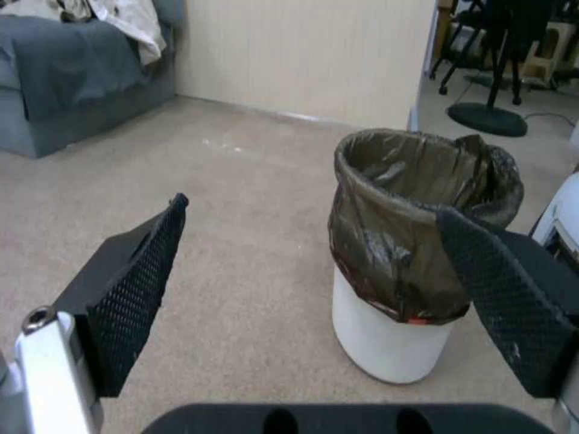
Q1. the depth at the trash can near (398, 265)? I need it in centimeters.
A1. 36

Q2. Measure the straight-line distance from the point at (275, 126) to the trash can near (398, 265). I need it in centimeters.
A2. 102

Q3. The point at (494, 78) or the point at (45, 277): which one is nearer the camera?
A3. point at (45, 277)

